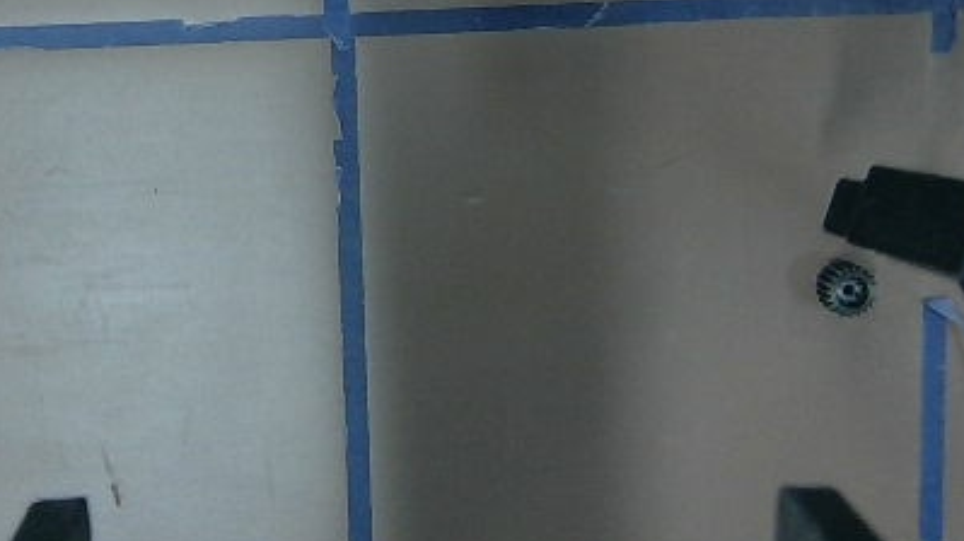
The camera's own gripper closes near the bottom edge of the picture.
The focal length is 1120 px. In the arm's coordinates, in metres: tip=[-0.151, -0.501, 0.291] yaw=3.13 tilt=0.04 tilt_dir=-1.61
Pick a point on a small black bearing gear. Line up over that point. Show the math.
Small black bearing gear: at (846, 286)
Spot straight below the gripper: (375, 205)
Offset right in the image: about 0.192 m
Offset up in the image: about -0.037 m
Image right, in the arm's axes = (cos(yaw), sin(yaw)) = (cos(3.13), sin(3.13)) = (-1.000, 0.012)
Image up, in the arm's axes = (-sin(yaw), cos(yaw)) = (-0.012, -1.000)
Move = offset right * image right + offset up * image up = 0.192 * (-1.000, 0.012) + (-0.037) * (-0.012, -1.000) = (-0.192, 0.039) m
Goal = tip + move = (-0.151, -0.501) + (-0.192, 0.039) = (-0.343, -0.462) m
Length of the move = sqrt((-0.192)^2 + 0.039^2) = 0.196 m
Lined up to begin with (within 0.02 m)? 0.196 >= 0.02, so no
